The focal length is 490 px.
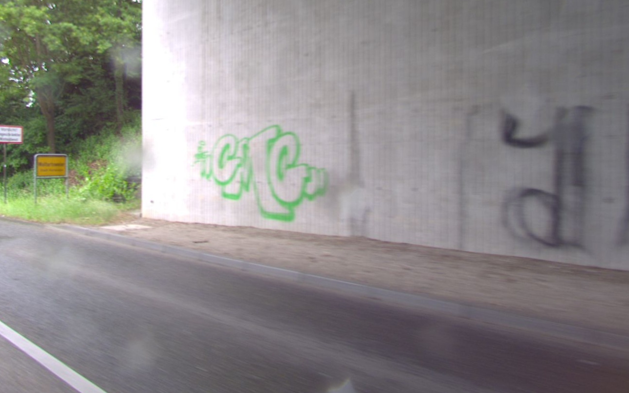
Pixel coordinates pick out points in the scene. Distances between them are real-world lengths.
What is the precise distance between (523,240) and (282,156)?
4.45 m

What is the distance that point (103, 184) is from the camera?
15.5m

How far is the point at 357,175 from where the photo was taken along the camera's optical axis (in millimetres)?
8499

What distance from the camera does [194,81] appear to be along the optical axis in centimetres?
1121

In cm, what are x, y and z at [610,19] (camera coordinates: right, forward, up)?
(354, 623, 209)

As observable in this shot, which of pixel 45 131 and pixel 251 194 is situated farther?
pixel 45 131

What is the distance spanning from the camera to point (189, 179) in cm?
1138

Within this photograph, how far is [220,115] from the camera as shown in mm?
10609

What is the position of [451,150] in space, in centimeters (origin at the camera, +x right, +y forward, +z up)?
(200, 749, 67)

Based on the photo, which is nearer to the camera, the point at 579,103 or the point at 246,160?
the point at 579,103

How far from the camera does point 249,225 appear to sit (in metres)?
10.2

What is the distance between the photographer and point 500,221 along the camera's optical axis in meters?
7.12

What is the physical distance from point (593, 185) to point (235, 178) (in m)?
6.43

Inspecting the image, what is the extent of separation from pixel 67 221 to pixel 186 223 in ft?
10.0

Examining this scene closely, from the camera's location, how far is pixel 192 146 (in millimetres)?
11276

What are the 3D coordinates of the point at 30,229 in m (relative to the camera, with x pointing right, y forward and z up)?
(-6.77, 11.00, -0.77)

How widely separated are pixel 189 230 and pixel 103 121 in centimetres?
1729

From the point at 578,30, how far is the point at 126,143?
17.3m

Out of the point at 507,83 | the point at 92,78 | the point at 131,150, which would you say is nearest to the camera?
the point at 507,83

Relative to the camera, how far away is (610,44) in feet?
20.4

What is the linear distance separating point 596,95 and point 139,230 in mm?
8399

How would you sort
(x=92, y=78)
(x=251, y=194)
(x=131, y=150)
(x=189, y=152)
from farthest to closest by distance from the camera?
(x=92, y=78) → (x=131, y=150) → (x=189, y=152) → (x=251, y=194)

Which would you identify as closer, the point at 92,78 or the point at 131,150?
the point at 131,150
